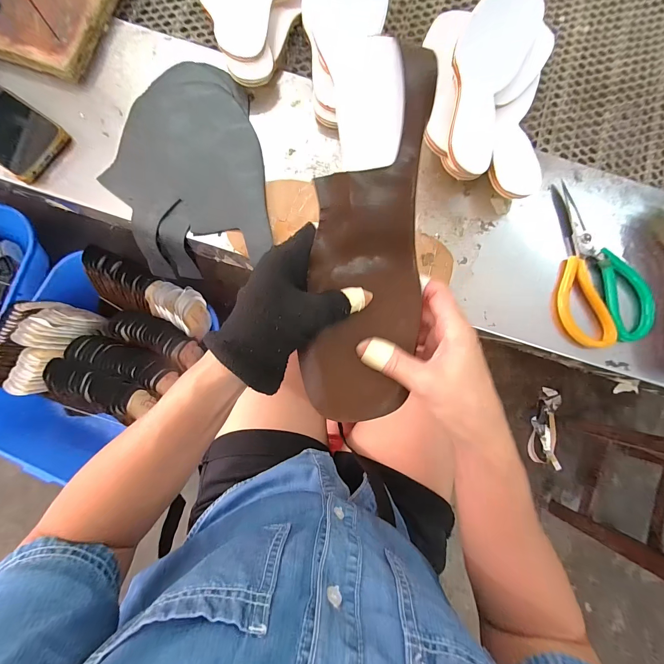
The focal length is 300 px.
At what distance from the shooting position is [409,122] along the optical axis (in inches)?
7.54

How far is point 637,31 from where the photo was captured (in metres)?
0.424

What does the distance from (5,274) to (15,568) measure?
124.0 cm

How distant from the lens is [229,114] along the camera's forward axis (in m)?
0.353

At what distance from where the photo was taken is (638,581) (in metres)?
0.956

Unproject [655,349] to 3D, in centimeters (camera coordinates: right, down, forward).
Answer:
(38.9, 2.1, 36.3)

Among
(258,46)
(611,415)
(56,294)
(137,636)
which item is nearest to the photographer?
(137,636)

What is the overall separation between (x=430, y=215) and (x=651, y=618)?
1.483 metres

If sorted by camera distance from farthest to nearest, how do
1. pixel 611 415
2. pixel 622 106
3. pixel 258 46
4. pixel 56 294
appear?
pixel 611 415 → pixel 56 294 → pixel 622 106 → pixel 258 46

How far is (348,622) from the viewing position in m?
0.184

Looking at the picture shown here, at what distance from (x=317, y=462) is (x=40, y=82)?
567mm

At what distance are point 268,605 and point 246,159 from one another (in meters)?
0.404

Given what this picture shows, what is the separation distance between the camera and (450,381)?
21.2 cm

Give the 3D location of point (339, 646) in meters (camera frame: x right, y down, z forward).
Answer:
(0.004, 0.177, 0.171)

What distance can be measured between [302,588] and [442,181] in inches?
15.98

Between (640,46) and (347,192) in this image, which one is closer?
(347,192)

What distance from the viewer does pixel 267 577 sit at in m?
0.193

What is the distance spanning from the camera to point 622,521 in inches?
40.00

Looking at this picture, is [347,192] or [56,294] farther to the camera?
[56,294]

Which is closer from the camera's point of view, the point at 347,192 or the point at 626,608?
the point at 347,192

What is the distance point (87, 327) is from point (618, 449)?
1651 mm

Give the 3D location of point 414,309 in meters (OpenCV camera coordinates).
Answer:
(0.066, -0.018, 0.241)

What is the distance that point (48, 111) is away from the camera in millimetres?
348
